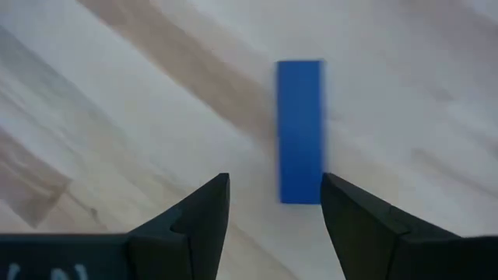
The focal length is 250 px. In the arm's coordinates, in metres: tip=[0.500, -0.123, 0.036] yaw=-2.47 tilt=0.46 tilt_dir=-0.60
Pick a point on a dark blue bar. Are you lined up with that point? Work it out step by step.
Dark blue bar: at (300, 131)
Going straight down, the gripper lands at: (278, 180)
Gap right in the image ~ 0.013 m
Gap up in the image ~ 0.026 m
Image right, in the arm's axes = (cos(yaw), sin(yaw)) = (cos(-2.47), sin(-2.47)) = (-0.783, -0.622)
Image up, in the arm's axes = (-sin(yaw), cos(yaw)) = (0.622, -0.783)
Move = gap right * image right + gap up * image up = 0.013 * (-0.783, -0.622) + 0.026 * (0.622, -0.783) = (0.006, -0.028) m
Target = tip + move = (0.500, -0.123) + (0.006, -0.028) = (0.506, -0.151) m
Length of the move = sqrt(0.006**2 + (-0.028)**2) = 0.029 m
Lined up (within 0.02 m)? 0.029 >= 0.02, so no
